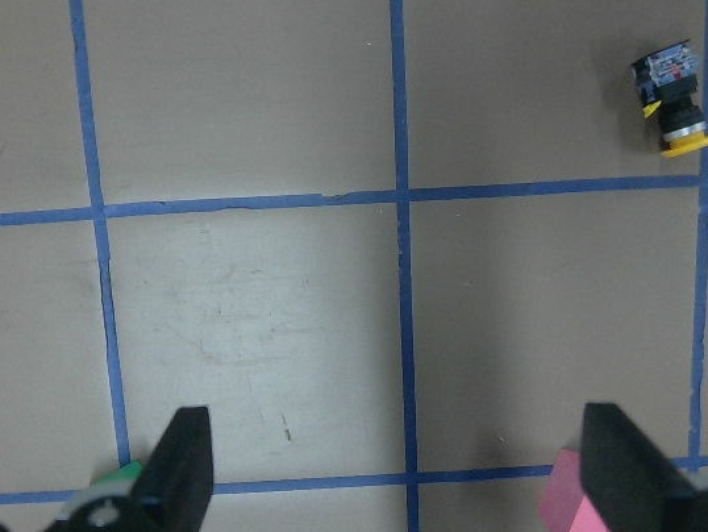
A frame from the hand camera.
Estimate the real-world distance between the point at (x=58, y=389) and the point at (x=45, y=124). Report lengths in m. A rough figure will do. 0.21 m.
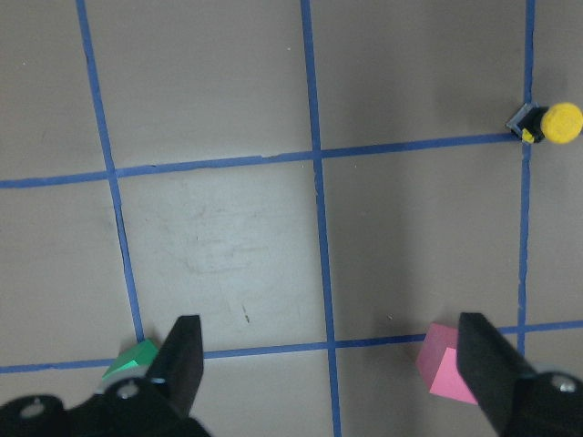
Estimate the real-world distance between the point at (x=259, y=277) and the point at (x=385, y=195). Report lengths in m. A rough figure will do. 0.18 m.
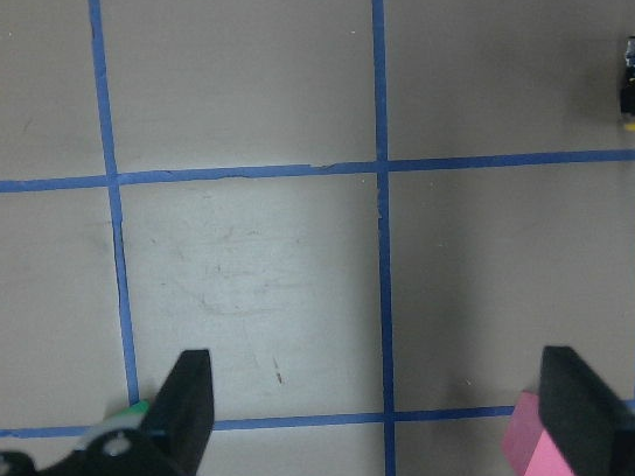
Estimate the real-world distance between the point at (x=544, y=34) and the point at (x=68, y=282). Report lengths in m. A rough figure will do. 0.47 m.
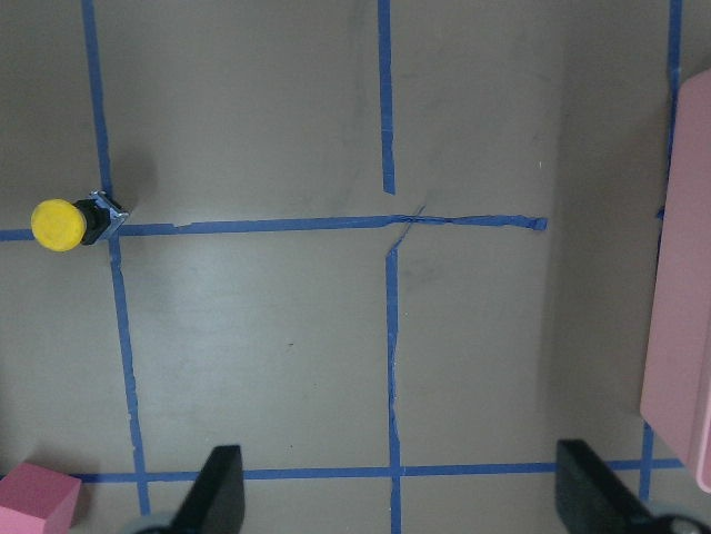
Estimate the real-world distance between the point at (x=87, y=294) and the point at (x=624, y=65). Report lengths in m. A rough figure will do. 0.50 m.
